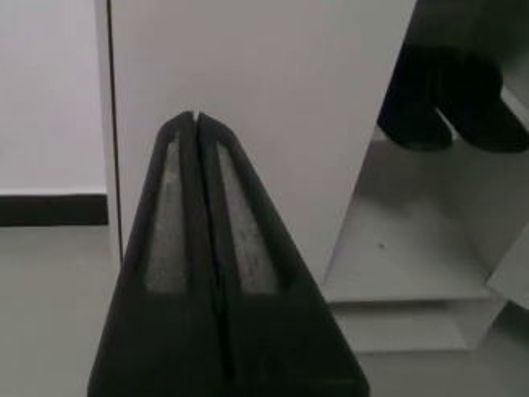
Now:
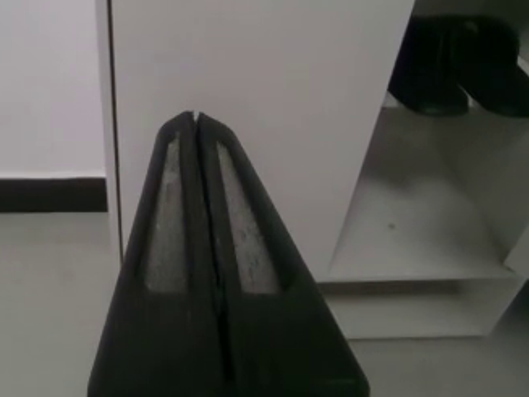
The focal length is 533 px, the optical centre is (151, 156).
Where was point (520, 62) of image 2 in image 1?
[503, 94]
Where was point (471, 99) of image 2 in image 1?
[455, 132]
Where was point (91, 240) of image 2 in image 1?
[93, 255]
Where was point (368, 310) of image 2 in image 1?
[359, 325]
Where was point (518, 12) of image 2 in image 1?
[503, 44]
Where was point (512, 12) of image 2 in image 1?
[497, 43]
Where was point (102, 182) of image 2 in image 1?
[103, 197]
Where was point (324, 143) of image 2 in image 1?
[314, 179]
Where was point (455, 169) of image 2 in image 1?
[443, 189]
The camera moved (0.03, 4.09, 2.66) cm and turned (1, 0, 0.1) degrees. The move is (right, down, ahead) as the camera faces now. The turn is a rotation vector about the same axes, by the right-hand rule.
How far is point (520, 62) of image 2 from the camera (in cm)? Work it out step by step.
Same point in image 1: (503, 94)
Lens distortion: small
With the camera's turn undone = (503, 94) rotated by (-1, 0, -0.1) degrees = (502, 103)
Disparity in y = 103 - 62 = 41 px
Pixels from centre = 103 - 156 = -53 px
Depth = (focal length * move down - pixels from centre * move ahead) / disparity = (533 * 4.09 - (-53) * 2.66) / 41 = (2179.97 - (-140.98)) / 41 = 2320.95 / 41 = 56.6 cm
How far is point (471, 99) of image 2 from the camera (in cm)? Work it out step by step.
Same point in image 1: (455, 132)
Lens distortion: small
With the camera's turn undone = (455, 132) rotated by (-1, 0, -0.1) degrees = (455, 141)
Disparity in y = 141 - 99 = 42 px
Pixels from centre = 141 - 156 = -15 px
Depth = (focal length * move down - pixels from centre * move ahead) / disparity = (533 * 4.09 - (-15) * 2.66) / 42 = (2179.97 - (-39.9)) / 42 = 2219.87 / 42 = 52.9 cm
